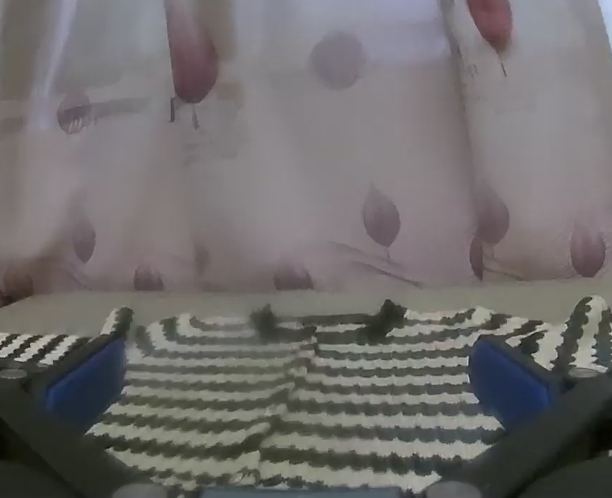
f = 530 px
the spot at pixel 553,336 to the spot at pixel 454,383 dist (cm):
12.3
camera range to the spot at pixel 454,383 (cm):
42.2
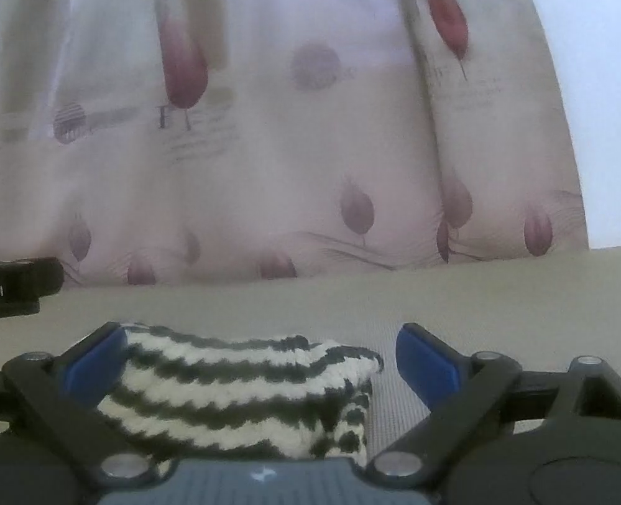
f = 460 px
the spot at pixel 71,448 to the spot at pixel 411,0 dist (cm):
65.8
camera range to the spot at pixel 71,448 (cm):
5.7
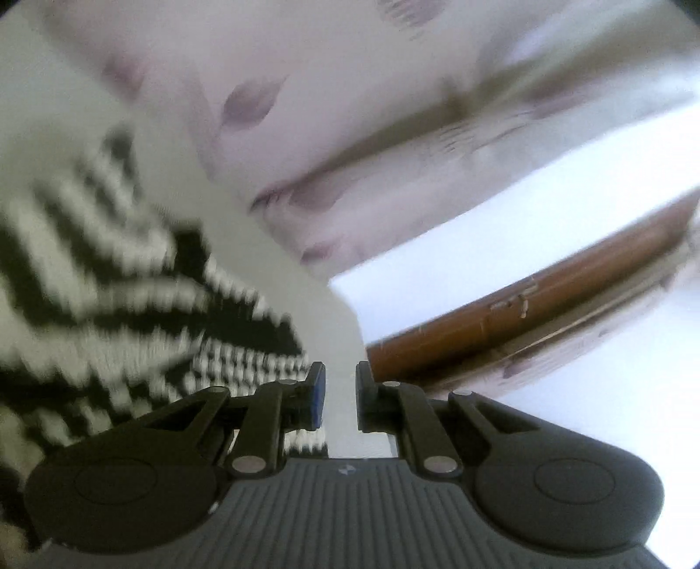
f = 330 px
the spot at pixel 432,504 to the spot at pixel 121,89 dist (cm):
42.2
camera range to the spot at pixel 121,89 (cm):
24.6
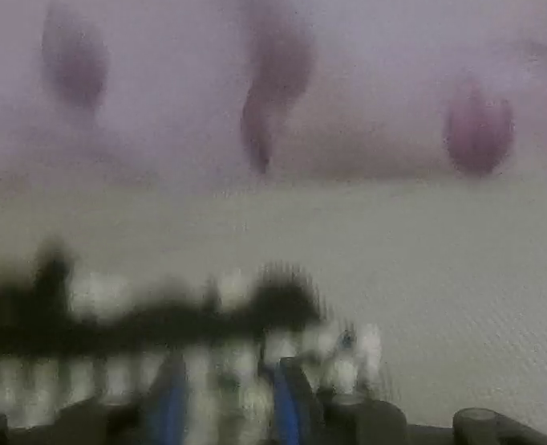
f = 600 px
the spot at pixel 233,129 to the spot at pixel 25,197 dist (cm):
17.8
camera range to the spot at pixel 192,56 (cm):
41.1
